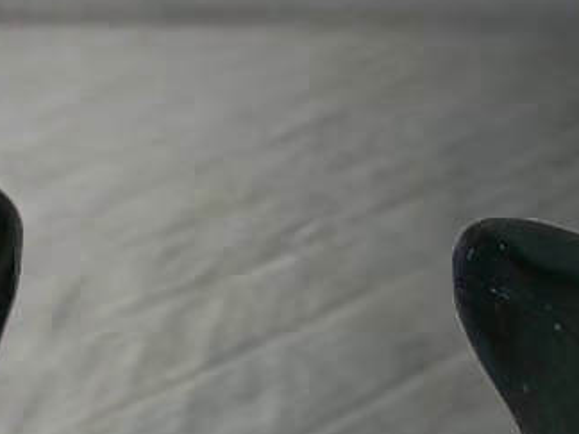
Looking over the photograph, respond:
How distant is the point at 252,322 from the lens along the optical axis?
2.106 feet

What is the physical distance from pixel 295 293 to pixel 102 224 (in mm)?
233

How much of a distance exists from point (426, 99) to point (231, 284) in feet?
1.52

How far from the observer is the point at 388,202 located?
0.80m

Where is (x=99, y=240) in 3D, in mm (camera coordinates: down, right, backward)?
(25, -201, -744)

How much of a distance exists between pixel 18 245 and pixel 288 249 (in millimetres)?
630

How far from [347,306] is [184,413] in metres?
0.18

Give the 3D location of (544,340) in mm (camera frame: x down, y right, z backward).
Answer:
(14, 28, -85)

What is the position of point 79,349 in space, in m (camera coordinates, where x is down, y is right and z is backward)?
(0.114, -0.181, -0.609)

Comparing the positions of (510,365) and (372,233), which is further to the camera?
(372,233)

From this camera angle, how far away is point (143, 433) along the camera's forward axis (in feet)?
1.76

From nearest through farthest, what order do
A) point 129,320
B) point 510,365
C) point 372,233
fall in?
point 510,365, point 129,320, point 372,233

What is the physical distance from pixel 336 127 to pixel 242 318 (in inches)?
14.85

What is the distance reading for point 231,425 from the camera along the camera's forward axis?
0.55 m

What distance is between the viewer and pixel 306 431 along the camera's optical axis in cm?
54.5

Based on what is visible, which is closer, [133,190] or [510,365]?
[510,365]

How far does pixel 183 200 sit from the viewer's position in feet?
2.65

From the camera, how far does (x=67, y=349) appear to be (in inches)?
23.98

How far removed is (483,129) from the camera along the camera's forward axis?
3.083 ft

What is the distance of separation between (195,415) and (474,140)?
1.729 ft

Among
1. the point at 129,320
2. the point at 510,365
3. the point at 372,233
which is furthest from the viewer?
the point at 372,233

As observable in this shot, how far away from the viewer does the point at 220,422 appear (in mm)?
548
